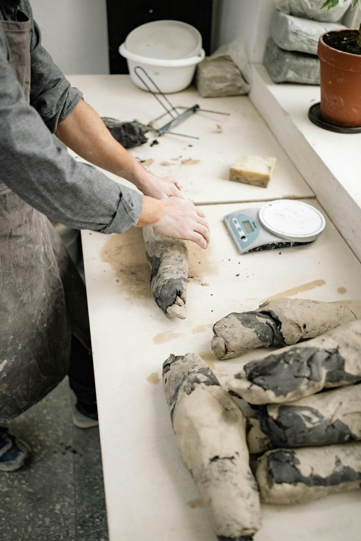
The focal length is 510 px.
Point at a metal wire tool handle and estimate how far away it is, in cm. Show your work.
Location: (172, 108)
Edges: (134, 71), (198, 137)
Span in the image = √((198 - 134)² + (137 - 71)²) = 92 px
Physical span ≈ 26.3 cm
Distance = focal length × physical span / span in the image = 510 × 26.3 / 92 = 145.8 cm
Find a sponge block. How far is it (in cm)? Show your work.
Location: (253, 170)
Edges: (229, 171), (274, 169)
Span in the image = √((274 - 229)² + (171 - 169)²) = 45 px
Physical span ≈ 10.7 cm
Distance = focal length × physical span / span in the image = 510 × 10.7 / 45 = 121.3 cm
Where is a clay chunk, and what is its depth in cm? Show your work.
Location: (167, 272)
Edges: (149, 225), (180, 318)
Span in the image = √((180 - 149)² + (318 - 225)²) = 98 px
Physical span ≈ 18.9 cm
Distance = focal length × physical span / span in the image = 510 × 18.9 / 98 = 98.4 cm
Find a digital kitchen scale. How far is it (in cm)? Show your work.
Location: (274, 226)
Edges: (229, 230), (324, 219)
Span in the image = √((324 - 229)² + (230 - 219)²) = 96 px
Physical span ≈ 20.7 cm
Distance = focal length × physical span / span in the image = 510 × 20.7 / 96 = 110.0 cm
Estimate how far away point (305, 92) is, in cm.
142.2
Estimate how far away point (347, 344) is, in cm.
80.1
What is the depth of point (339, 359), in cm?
79.2
